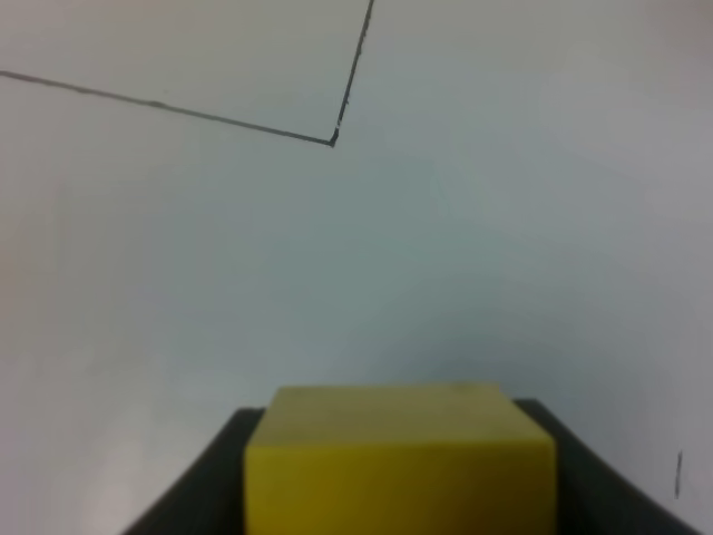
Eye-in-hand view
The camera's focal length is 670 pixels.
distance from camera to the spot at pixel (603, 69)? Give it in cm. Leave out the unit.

36.8

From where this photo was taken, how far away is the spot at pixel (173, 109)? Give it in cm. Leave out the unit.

35.3

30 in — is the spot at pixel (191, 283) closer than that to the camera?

yes

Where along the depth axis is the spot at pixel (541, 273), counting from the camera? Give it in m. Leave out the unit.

0.338

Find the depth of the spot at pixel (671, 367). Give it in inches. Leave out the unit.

13.0

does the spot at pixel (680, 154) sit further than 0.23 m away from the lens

yes

